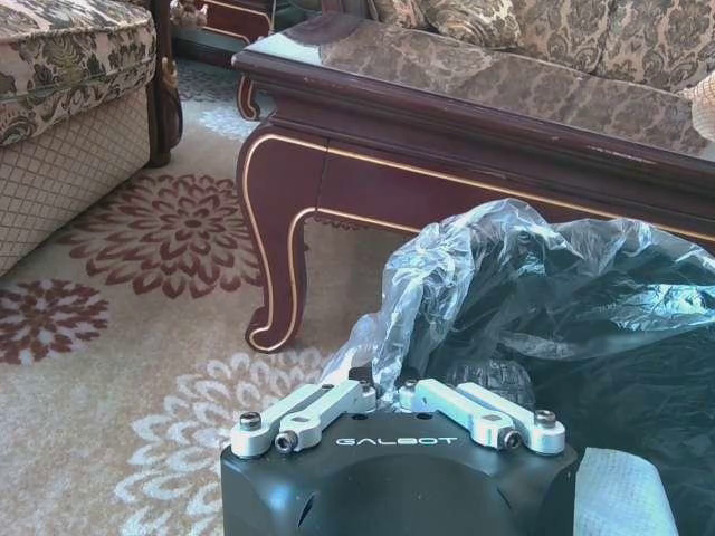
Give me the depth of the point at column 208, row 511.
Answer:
The camera is 566 mm from the point at column 208, row 511.
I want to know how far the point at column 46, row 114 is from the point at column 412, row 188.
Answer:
approx 601 mm
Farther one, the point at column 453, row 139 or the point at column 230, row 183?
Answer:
That would be the point at column 230, row 183.
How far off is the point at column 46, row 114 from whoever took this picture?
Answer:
About 702 mm.
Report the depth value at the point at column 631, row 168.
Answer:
Depth: 544 mm.
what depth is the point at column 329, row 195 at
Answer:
Roughly 625 mm.
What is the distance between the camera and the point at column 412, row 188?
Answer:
I'd estimate 608 mm.
